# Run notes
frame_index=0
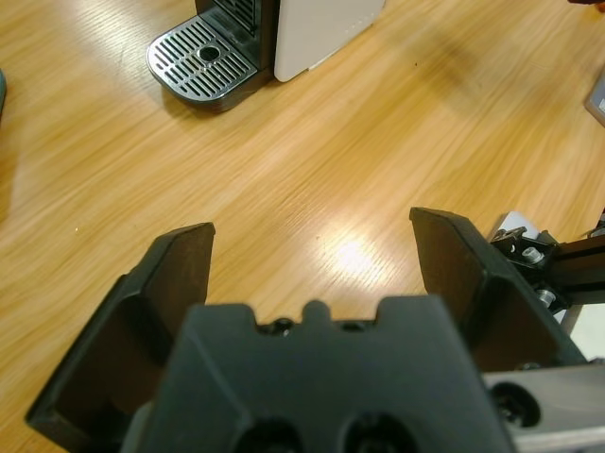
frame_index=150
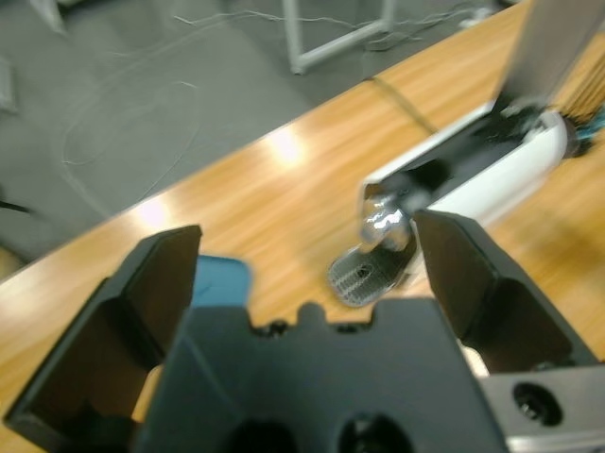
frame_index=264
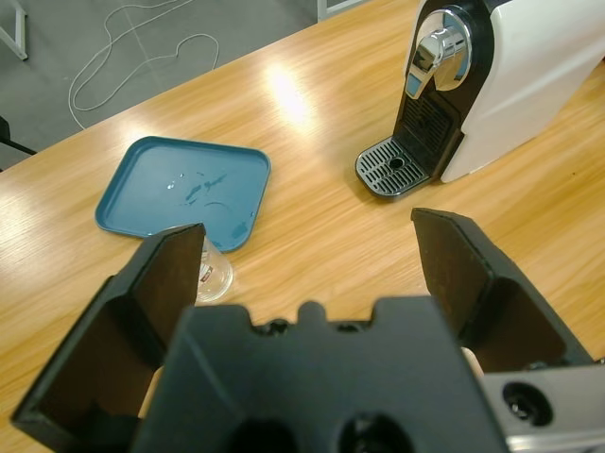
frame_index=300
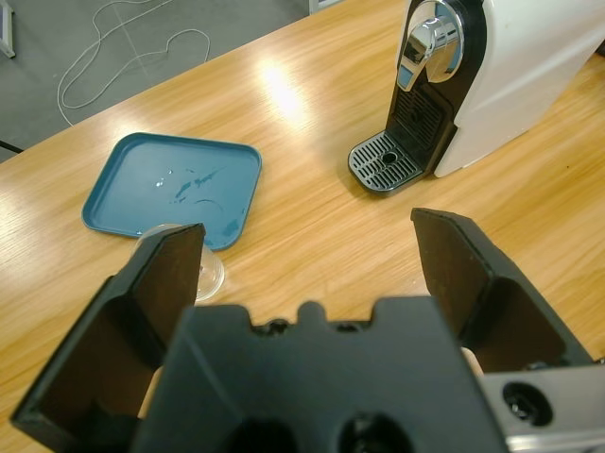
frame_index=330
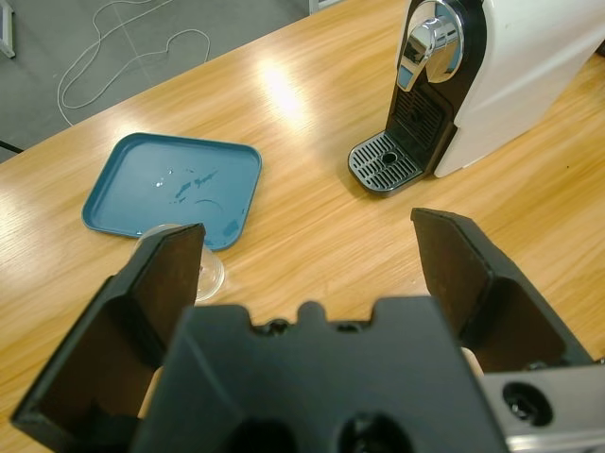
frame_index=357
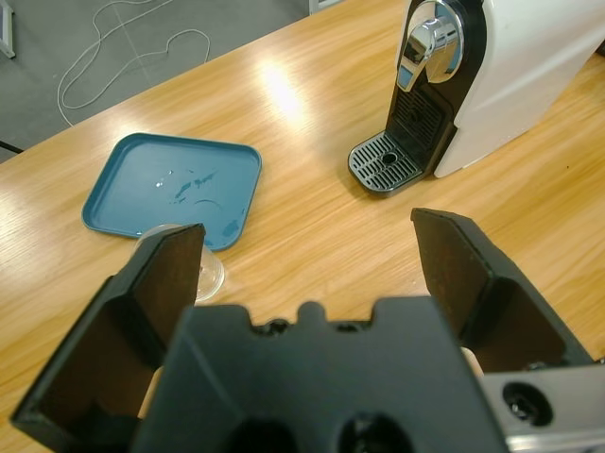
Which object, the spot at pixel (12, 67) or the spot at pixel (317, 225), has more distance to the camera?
The spot at pixel (12, 67).

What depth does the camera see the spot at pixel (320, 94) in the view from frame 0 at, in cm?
Approx. 30.5 centimetres.

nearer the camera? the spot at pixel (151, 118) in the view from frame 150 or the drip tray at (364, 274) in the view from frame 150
The drip tray at (364, 274) in the view from frame 150.

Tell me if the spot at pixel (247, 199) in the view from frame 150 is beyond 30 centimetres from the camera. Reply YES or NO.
YES.

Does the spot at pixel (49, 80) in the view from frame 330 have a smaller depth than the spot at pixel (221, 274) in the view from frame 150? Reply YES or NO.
NO.

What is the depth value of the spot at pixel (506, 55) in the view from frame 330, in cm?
Approx. 21.7 centimetres.

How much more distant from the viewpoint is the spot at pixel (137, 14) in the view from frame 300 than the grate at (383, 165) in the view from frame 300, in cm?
Approx. 150.1 centimetres.

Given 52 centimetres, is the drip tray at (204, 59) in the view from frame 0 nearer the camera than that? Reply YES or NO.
YES.

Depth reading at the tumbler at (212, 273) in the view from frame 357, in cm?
Approx. 35.8 centimetres.

